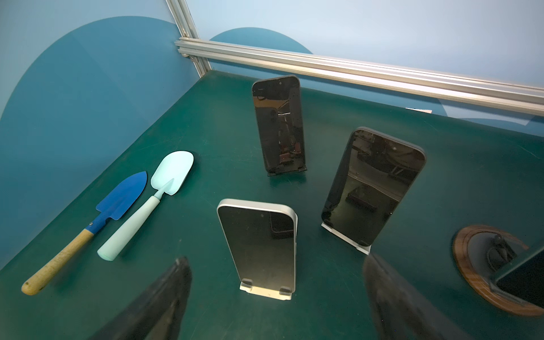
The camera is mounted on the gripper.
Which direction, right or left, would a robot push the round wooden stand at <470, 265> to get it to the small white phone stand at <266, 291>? left
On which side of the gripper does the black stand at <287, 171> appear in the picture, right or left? right
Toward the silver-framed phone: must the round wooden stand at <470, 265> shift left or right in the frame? left
